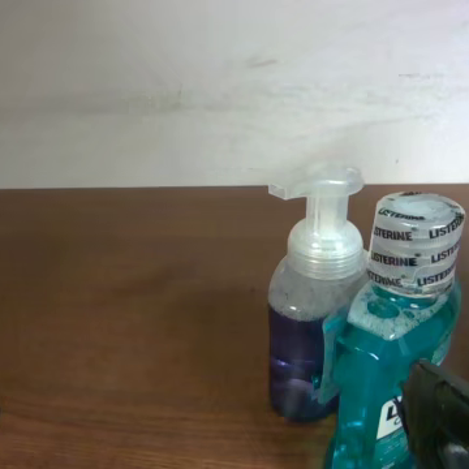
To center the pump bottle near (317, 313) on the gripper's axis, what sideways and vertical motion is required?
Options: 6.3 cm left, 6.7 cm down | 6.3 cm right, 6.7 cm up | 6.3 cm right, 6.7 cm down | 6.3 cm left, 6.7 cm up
6.3 cm right, 6.7 cm down
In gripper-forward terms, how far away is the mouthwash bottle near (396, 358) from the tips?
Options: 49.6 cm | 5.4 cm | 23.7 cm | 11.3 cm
5.4 cm
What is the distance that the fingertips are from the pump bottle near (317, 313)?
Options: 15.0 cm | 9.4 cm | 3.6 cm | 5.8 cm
15.0 cm
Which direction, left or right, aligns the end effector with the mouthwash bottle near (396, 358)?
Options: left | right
right
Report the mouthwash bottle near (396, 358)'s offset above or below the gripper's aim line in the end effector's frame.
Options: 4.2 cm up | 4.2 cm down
4.2 cm down
